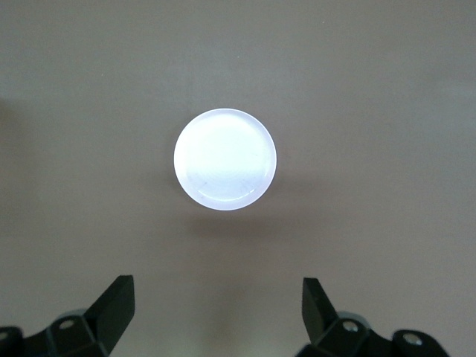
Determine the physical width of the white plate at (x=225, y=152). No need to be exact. About 18 centimetres, judging by the image.
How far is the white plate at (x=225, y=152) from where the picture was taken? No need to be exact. I'd estimate 53 centimetres.
